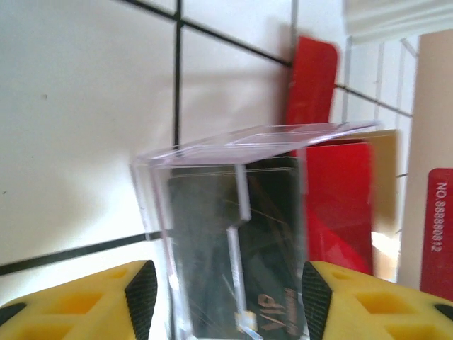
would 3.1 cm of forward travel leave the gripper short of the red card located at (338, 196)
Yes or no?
Yes
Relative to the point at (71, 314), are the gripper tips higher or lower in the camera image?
Higher
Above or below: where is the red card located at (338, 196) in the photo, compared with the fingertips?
Above
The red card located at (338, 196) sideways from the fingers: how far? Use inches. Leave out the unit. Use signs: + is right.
2.1
